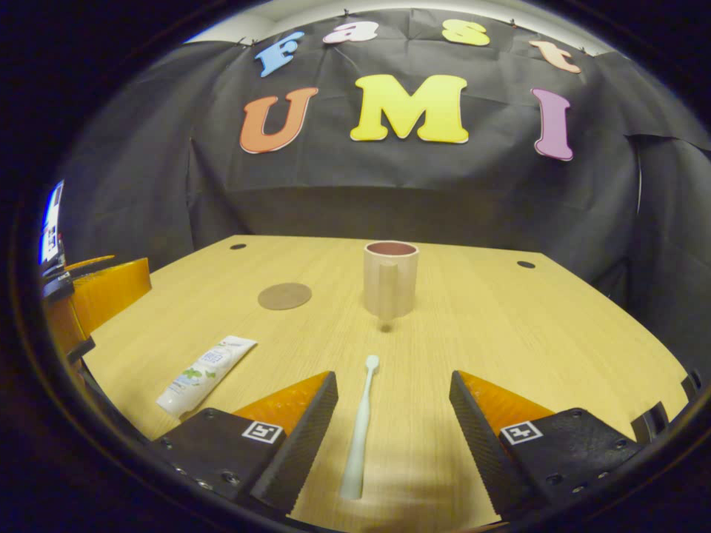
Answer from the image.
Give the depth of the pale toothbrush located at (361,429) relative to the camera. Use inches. 6.1
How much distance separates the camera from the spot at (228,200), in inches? 30.8
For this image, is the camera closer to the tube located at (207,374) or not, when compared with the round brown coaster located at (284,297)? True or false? True
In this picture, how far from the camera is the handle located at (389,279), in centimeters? 26.4
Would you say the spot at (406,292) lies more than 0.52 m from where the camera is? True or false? False
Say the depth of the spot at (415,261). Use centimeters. 31.1
